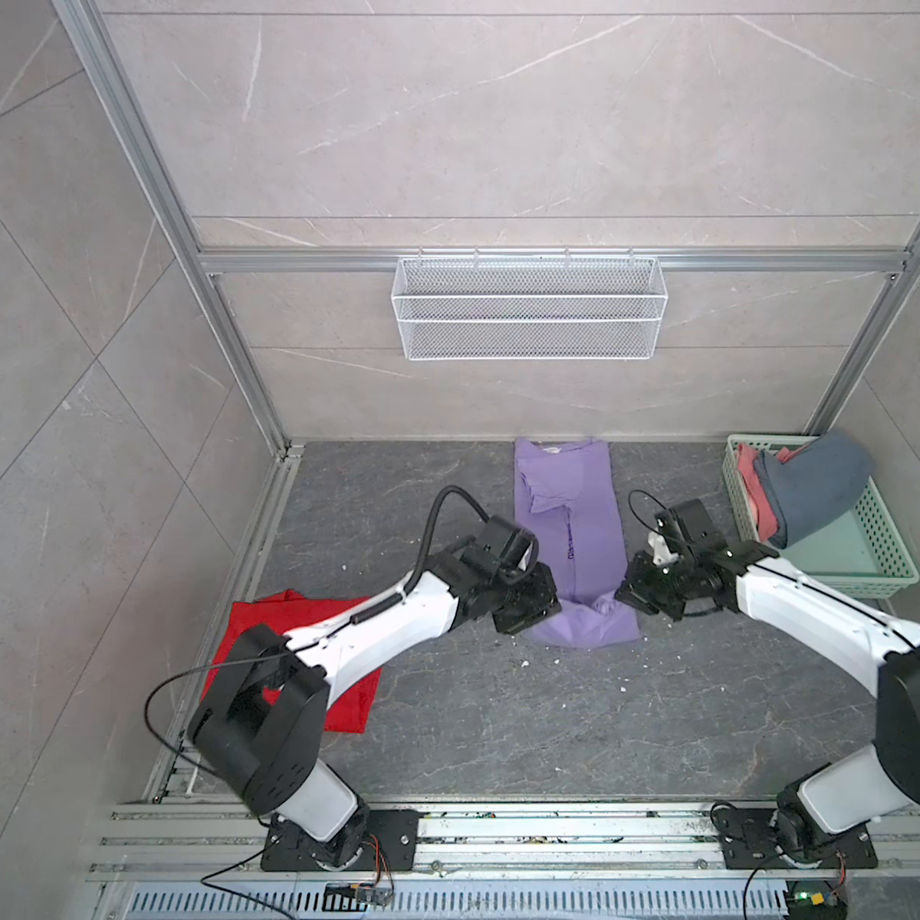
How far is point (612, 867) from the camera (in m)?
0.741
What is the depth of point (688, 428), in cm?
125.5
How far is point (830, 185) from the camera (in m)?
0.861
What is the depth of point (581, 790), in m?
0.795
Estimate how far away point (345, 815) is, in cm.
63.5
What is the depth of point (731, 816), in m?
0.763
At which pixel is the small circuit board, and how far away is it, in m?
(336, 895), 0.735 m
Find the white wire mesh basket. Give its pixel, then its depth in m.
(560, 320), 0.950 m
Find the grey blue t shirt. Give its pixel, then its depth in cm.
(816, 487), 101.4 cm
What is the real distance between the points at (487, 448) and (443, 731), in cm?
58.9
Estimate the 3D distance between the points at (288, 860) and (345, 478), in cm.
67.1
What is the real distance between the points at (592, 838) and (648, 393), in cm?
81.2
